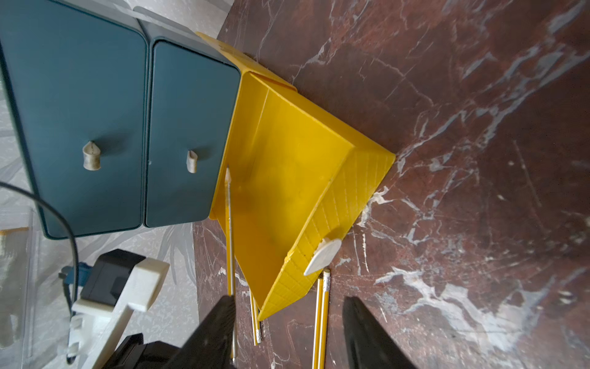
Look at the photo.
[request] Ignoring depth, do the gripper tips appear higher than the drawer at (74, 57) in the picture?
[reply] no
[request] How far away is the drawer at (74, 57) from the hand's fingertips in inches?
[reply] 7.9 inches
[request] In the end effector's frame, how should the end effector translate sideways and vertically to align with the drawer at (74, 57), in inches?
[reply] left 5.8 inches, up 3.9 inches
